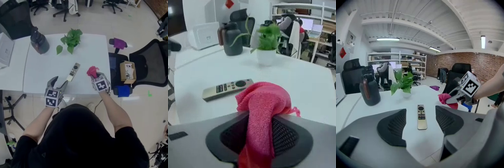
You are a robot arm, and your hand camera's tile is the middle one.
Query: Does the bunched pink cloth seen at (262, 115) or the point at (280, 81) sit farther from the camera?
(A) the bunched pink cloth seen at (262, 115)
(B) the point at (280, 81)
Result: (B) the point at (280, 81)
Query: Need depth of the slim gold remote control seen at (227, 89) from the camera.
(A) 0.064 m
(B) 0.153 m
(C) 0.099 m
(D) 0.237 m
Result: (D) 0.237 m
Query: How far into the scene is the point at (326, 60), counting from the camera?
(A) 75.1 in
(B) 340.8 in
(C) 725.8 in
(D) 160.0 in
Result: (A) 75.1 in
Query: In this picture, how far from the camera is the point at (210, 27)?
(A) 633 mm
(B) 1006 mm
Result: (A) 633 mm
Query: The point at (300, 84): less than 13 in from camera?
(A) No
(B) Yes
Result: (B) Yes
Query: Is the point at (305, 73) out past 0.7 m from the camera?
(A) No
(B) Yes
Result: (A) No
